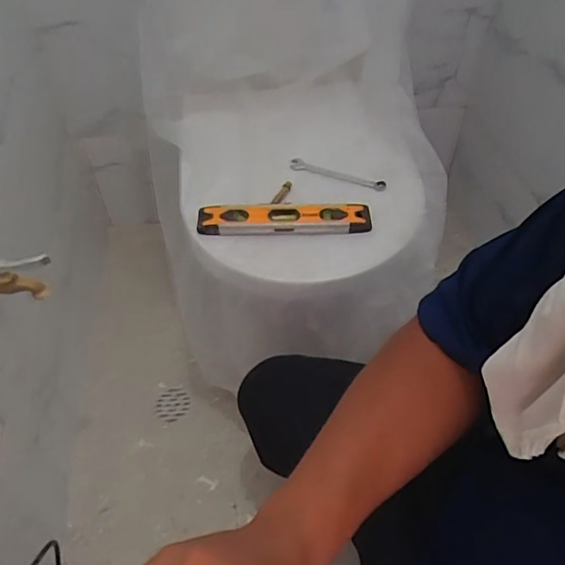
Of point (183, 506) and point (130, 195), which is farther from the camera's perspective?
point (130, 195)

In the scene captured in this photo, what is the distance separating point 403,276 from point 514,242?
268mm

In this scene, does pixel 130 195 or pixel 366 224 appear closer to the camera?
pixel 366 224

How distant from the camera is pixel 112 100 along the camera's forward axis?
106.2 cm

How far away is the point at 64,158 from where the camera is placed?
40.39 inches

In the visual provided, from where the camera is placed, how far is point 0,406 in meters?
0.667

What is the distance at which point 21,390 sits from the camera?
716 millimetres

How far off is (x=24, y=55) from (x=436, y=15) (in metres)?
0.750

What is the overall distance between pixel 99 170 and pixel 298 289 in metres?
0.718

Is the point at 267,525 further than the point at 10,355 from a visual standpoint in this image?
No

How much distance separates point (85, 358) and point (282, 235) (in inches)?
21.29

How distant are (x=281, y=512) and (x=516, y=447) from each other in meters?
0.167

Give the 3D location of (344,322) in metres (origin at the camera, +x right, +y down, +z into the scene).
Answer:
(0.078, 0.051, 0.645)

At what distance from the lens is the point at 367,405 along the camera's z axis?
0.380m

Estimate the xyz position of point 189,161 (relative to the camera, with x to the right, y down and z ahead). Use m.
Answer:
(-0.133, -0.174, 0.732)

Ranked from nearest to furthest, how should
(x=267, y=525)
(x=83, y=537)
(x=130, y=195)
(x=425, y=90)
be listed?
1. (x=267, y=525)
2. (x=83, y=537)
3. (x=425, y=90)
4. (x=130, y=195)

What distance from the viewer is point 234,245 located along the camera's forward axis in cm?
63.7

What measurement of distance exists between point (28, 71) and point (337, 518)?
906 mm

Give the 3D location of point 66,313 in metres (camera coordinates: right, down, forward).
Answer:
(-0.410, 0.060, 0.968)

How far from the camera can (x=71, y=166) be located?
105.5 centimetres

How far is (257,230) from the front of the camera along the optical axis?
64.2cm

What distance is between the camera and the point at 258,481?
85.7cm

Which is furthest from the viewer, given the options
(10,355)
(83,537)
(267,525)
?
(10,355)
